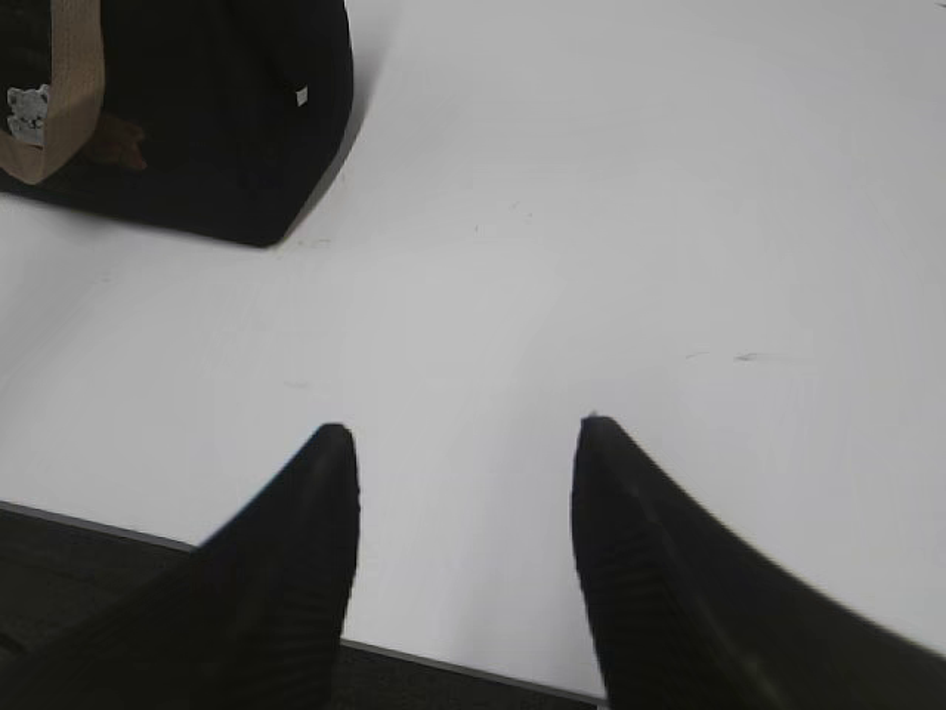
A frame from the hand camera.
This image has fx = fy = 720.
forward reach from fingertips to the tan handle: 0.332 metres
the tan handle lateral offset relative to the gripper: 0.224 metres left
